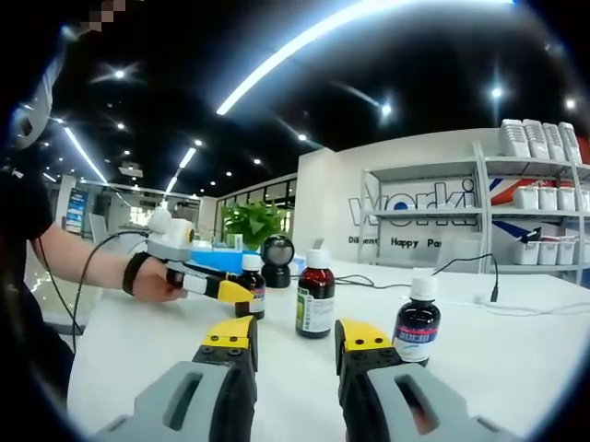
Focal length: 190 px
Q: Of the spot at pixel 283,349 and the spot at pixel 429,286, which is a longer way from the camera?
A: The spot at pixel 283,349
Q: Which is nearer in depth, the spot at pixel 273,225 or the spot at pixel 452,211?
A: The spot at pixel 273,225
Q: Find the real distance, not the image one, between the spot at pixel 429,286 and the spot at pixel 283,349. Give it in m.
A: 0.170 metres
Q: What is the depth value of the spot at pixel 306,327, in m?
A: 0.219 metres
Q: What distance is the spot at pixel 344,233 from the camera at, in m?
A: 3.099 metres
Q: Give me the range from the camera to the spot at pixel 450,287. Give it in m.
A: 0.450 metres
